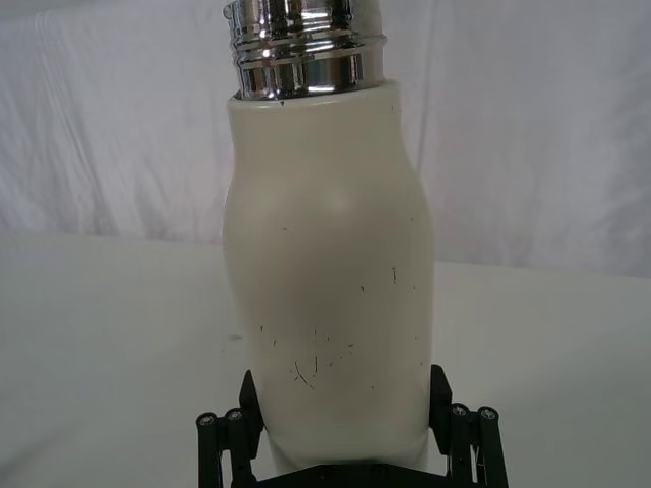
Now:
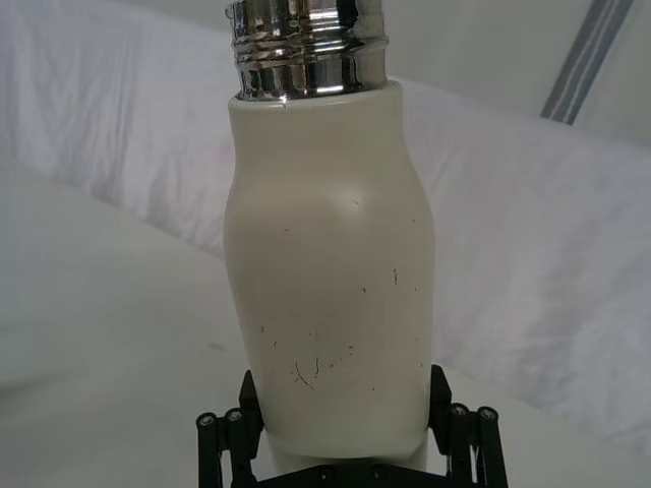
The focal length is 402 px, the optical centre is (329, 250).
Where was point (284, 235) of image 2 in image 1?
moved
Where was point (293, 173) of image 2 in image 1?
moved
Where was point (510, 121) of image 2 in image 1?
out of view
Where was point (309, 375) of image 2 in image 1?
moved
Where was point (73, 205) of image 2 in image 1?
[64, 249]
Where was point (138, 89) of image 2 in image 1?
[79, 103]
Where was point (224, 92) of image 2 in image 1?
[160, 64]
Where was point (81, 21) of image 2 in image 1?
out of view
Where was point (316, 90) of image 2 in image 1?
moved
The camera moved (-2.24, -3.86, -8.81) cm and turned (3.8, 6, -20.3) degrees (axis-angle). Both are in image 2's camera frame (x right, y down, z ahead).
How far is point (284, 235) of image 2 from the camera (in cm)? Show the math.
Same point in image 1: it moved, so can't triangulate
Estimated depth: about 11.0 cm
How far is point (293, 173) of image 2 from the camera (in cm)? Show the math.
Same point in image 1: it moved, so can't triangulate
Estimated depth: about 10.7 cm
